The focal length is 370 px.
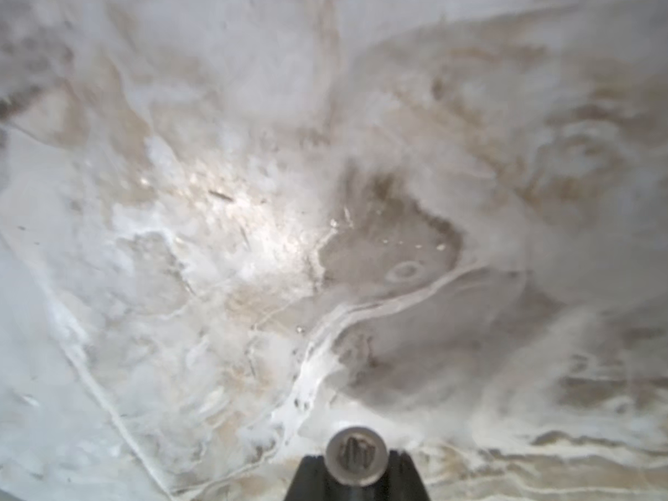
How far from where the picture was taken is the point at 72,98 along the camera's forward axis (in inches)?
3.71

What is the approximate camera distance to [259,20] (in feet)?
0.262

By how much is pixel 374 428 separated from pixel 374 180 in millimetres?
73

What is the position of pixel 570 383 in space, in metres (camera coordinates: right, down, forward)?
(0.065, 0.034, 0.097)

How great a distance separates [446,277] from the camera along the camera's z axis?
0.304 feet

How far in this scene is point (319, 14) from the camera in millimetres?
77

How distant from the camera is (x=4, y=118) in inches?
3.93

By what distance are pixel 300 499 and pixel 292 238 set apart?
0.180ft

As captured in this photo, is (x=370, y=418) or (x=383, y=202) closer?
(x=383, y=202)

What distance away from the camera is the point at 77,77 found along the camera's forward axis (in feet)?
0.302

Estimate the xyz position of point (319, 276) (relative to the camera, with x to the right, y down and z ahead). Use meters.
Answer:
(-0.004, 0.007, 0.100)

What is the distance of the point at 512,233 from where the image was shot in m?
0.086

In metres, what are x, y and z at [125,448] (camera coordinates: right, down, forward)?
(-0.076, 0.069, 0.141)

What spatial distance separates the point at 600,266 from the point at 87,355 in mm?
152

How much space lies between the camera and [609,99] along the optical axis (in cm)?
7.2

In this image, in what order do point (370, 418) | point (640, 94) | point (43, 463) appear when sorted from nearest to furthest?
1. point (640, 94)
2. point (370, 418)
3. point (43, 463)

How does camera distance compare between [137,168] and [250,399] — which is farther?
[250,399]

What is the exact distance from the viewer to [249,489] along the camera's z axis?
13.8 cm

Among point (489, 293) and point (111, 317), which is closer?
point (489, 293)

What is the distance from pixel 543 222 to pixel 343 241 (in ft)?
0.155

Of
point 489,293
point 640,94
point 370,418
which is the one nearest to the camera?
point 640,94

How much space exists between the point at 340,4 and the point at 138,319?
0.098 meters

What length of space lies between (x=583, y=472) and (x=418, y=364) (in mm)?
62
